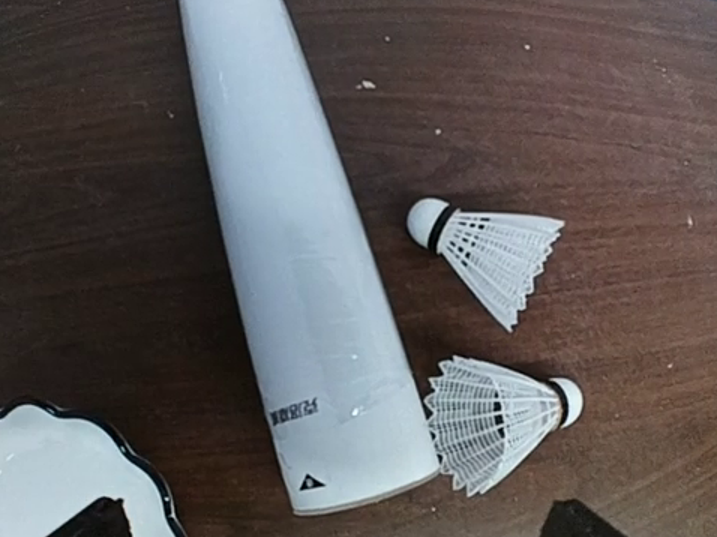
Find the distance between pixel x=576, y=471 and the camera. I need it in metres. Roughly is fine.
Its depth is about 0.25 m.
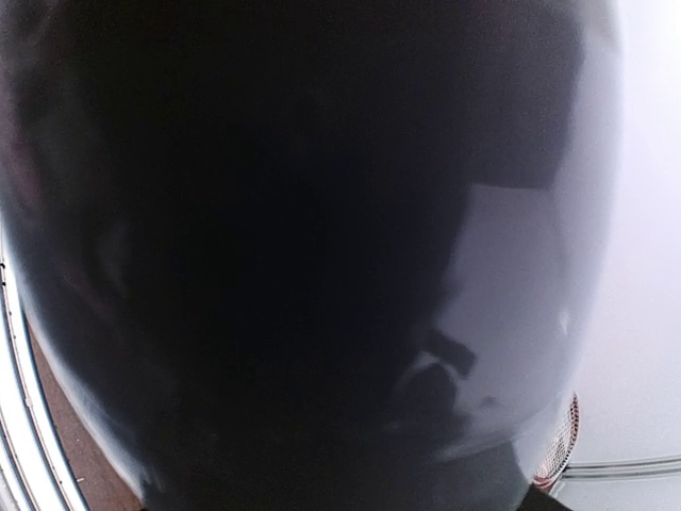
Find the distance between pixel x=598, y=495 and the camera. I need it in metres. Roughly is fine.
Its depth is about 0.48 m.
